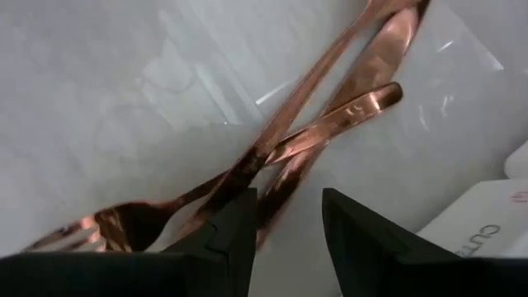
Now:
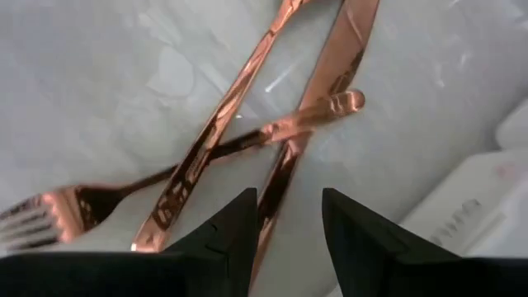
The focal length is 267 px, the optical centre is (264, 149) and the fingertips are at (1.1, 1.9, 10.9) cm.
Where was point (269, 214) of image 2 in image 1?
[269, 216]
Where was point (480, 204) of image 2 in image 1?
[501, 230]
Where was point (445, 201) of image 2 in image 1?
[459, 225]
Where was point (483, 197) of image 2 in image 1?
[501, 223]
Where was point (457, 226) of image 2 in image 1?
[478, 250]
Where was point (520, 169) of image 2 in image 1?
out of view
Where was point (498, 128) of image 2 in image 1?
[508, 159]
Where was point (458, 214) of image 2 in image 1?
[477, 238]
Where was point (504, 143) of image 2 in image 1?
[513, 175]
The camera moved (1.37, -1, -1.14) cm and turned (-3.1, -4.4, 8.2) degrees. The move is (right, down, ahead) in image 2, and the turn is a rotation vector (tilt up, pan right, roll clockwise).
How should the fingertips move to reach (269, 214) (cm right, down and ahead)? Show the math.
In image 1: (269, 216)
Lens distortion: small
Corrected for the turn = (269, 216) rotated by (3.1, 4.4, -8.2) degrees = (298, 198)
Parallax in x = 298 - 269 = 29 px
Pixels from centre = 298 - 264 = 34 px
Depth = (focal length × move right - pixels from centre × move ahead) / parallax = (267 × 1.37 - 34 × (-1.14)) / 29 = (365.79 - (-38.76)) / 29 = 404.55 / 29 = 14.0 cm
Right of the camera = (x - centre x) × depth / focal length = (269 - 264) × 14.0 / 267 = 0.3 cm
Down from the camera = (y - centre y) × depth / focal length = (214 - 149) × 14.0 / 267 = 3.4 cm
From the fingertips = (right, down, depth) - fingertips = (0.3, 3.4, 14.0) - (1.1, 1.9, 10.9) = (-0.8, 1.5, 3.1) cm
Between the fingers? no
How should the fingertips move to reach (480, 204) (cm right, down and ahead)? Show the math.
In image 1: (501, 230)
Lens distortion: small
Corrected for the turn = (501, 230) rotated by (3.1, 4.4, -8.2) degrees = (546, 182)
Parallax in x = 546 - 480 = 66 px
Pixels from centre = 546 - 264 = 282 px
Depth = (focal length × move right - pixels from centre × move ahead) / parallax = (267 × 1.37 - 282 × (-1.14)) / 66 = (365.79 - (-321.48)) / 66 = 687.27 / 66 = 10.4 cm
Right of the camera = (x - centre x) × depth / focal length = (480 - 264) × 10.4 / 267 = 8.4 cm
Down from the camera = (y - centre y) × depth / focal length = (204 - 149) × 10.4 / 267 = 2.1 cm
From the fingertips = (right, down, depth) - fingertips = (8.4, 2.1, 10.4) - (1.1, 1.9, 10.9) = (7.3, 0.2, -0.5) cm
Between the fingers? no
